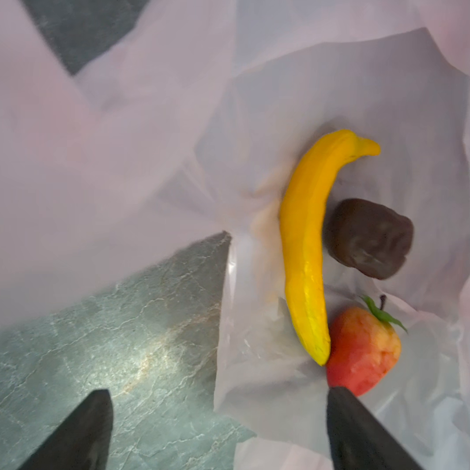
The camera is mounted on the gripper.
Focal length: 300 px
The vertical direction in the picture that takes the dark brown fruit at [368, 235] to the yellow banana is up.
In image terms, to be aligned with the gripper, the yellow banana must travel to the left.
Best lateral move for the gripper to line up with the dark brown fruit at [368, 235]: right.
